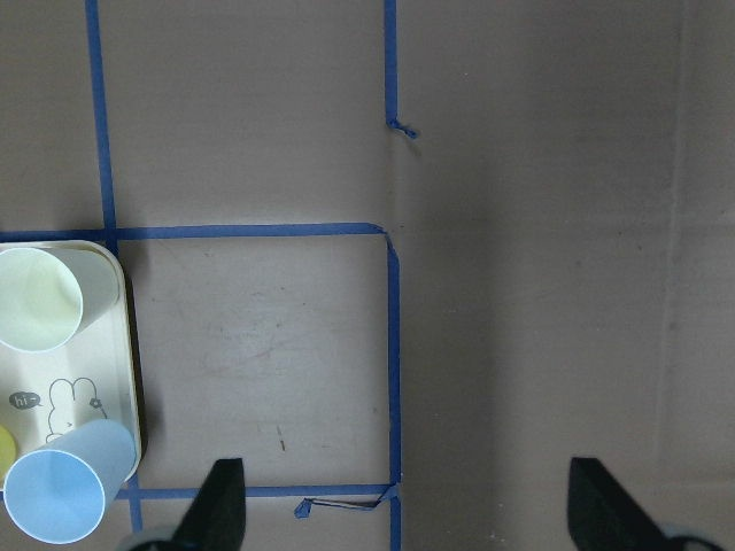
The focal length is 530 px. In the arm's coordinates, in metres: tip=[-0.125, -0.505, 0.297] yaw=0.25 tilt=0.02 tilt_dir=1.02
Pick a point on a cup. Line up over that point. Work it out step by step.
Cup: at (62, 484)
Where the gripper would land: (382, 308)
Offset right in the image ≈ -0.276 m
Offset up in the image ≈ -0.140 m
Image right, in the arm's axes = (cos(yaw), sin(yaw)) = (cos(0.25), sin(0.25)) = (0.969, 0.247)
Image up, in the arm's axes = (-sin(yaw), cos(yaw)) = (-0.247, 0.969)
Move = offset right · image right + offset up · image up = -0.276 · (0.969, 0.247) + (-0.140) · (-0.247, 0.969) = (-0.233, -0.204) m
New position = tip + move = (-0.125, -0.505) + (-0.233, -0.204) = (-0.358, -0.709) m
Distance to move = √((-0.233)² + (-0.204)²) = 0.310 m
Already lined up (within 0.02 m)? 0.310 ≥ 0.02, so no
